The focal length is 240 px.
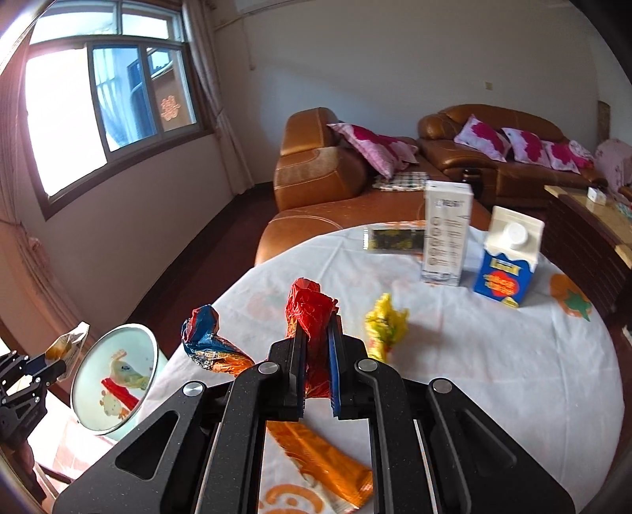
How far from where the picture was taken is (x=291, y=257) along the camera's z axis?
40.3cm

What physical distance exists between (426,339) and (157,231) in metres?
1.750

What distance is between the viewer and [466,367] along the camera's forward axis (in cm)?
19.5

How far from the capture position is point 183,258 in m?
1.708

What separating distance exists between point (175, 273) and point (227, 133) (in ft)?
4.977

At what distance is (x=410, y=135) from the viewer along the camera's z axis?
223.7 centimetres

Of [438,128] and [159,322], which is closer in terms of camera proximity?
[159,322]

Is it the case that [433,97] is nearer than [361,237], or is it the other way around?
[361,237]

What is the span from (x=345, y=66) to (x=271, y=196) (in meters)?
1.695

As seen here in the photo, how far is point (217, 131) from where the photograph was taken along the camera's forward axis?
212.1 centimetres

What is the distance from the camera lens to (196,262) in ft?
5.863

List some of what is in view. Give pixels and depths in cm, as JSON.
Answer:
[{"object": "flat dark packet", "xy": [391, 239], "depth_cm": 37.1}, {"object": "tall white carton", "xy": [446, 233], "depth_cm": 26.2}, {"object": "blue-and-white milk carton", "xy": [508, 263], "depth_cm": 22.3}, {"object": "crumpled yellow wrapper", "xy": [385, 326], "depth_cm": 23.6}, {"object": "long orange wrapper", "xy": [328, 463], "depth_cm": 14.0}, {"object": "round table", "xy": [494, 376], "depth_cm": 17.6}]

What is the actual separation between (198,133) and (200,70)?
71.5cm

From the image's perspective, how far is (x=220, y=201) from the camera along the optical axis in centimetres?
229.6

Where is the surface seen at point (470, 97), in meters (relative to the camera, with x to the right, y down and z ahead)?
(1.728, -1.774, 1.808)

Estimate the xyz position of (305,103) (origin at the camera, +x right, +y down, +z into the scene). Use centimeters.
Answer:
(-7.0, -163.4, 218.6)

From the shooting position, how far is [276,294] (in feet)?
1.103

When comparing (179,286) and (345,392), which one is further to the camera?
(179,286)
